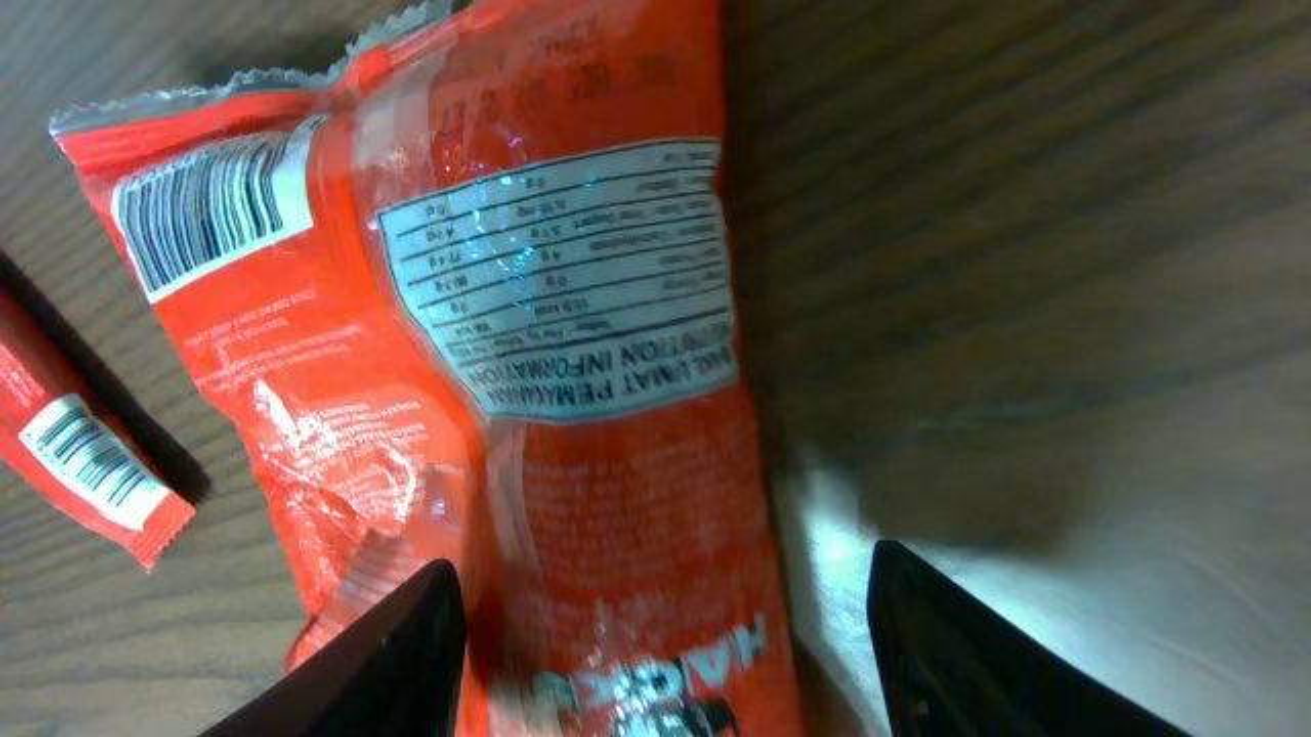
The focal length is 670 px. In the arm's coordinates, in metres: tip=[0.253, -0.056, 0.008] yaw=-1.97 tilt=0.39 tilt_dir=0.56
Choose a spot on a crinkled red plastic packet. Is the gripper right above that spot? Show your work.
Crinkled red plastic packet: pixel (416, 226)
Where the gripper would land: (647, 609)
Offset right in the picture: about -0.026 m
Offset up in the picture: about 0.053 m
Picture right, in the arm's axes = (cos(yaw), sin(yaw)) = (cos(-1.97), sin(-1.97)) = (-0.389, -0.921)
Picture up, in the arm's axes = (-sin(yaw), cos(yaw)) = (0.921, -0.389)
Move = offset right * picture right + offset up * picture up = -0.026 * (-0.389, -0.921) + 0.053 * (0.921, -0.389) = (0.059, 0.003) m
Goal = tip + move = (0.253, -0.056) + (0.059, 0.003) = (0.312, -0.053) m
Length of the move = sqrt(0.059^2 + 0.003^2) = 0.059 m
Lined up (within 0.02 m)? 0.059 >= 0.02, so no
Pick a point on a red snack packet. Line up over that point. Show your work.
Red snack packet: pixel (70, 451)
Where the gripper would land: (647, 609)
Offset right in the picture: about -0.141 m
Offset up in the picture: about 0.003 m
Picture right, in the arm's axes = (cos(yaw), sin(yaw)) = (cos(-1.97), sin(-1.97)) = (-0.389, -0.921)
Picture up, in the arm's axes = (-sin(yaw), cos(yaw)) = (0.921, -0.389)
Move = offset right * picture right + offset up * picture up = -0.141 * (-0.389, -0.921) + 0.003 * (0.921, -0.389) = (0.058, 0.129) m
Goal = tip + move = (0.253, -0.056) + (0.058, 0.129) = (0.311, 0.073) m
Length of the move = sqrt(0.058^2 + 0.129^2) = 0.141 m
Already lined up (within 0.02 m)? 0.141 >= 0.02, so no
